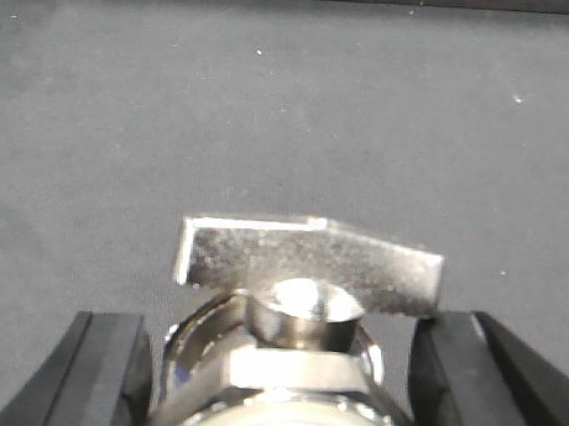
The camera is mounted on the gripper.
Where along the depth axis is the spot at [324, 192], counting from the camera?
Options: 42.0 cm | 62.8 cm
62.8 cm
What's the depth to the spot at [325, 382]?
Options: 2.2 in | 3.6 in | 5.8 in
3.6 in
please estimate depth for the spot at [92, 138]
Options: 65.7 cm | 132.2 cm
65.7 cm
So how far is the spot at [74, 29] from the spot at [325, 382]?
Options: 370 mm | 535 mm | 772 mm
772 mm
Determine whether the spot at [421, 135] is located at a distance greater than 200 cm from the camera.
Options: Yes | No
No
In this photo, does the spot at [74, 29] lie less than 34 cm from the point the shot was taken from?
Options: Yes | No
No
